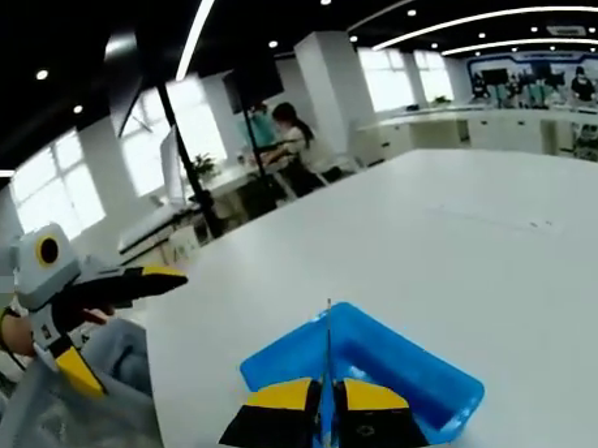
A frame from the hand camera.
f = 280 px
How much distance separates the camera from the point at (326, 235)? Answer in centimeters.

55.6 centimeters

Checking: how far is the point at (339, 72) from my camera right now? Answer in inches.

142.1 inches

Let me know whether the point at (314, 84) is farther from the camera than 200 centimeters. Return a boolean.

true

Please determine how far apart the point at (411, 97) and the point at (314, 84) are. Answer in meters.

2.565 meters

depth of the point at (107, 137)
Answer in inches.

127.7 inches

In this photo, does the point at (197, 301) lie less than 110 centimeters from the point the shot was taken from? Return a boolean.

true

